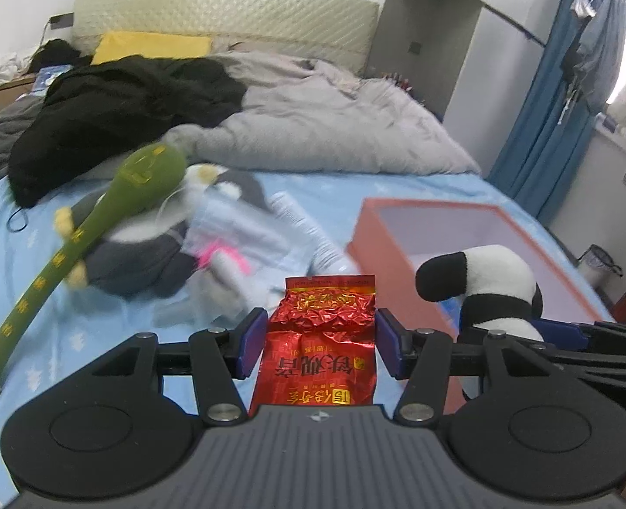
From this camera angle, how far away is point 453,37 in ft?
5.054

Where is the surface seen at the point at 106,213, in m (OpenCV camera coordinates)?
(-0.249, -0.046, 0.333)

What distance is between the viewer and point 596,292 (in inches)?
61.15

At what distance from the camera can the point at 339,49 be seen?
1695 millimetres

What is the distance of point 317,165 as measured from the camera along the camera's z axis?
27.67 inches

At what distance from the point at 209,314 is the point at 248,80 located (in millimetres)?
851

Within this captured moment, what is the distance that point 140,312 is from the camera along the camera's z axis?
366 mm

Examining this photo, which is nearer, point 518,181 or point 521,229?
point 521,229

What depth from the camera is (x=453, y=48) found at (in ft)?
5.165

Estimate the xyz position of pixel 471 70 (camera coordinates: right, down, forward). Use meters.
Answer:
(0.962, -1.104, 1.575)

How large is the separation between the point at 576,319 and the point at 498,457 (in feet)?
1.720

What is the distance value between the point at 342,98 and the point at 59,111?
2.696ft

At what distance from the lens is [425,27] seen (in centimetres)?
170.9

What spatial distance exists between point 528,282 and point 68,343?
46.1cm

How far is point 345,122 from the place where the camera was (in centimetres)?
74.9

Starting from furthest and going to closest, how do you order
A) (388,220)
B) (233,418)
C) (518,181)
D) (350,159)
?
(518,181) > (350,159) > (388,220) > (233,418)

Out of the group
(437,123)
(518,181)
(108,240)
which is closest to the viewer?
(108,240)

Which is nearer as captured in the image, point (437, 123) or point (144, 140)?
point (144, 140)

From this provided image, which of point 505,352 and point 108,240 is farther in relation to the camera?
point 108,240

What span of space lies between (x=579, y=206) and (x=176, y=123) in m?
2.441

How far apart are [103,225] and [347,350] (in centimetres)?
33.6

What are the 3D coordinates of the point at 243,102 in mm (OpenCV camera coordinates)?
(-196, -418, 818)

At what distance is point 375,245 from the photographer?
0.440 metres
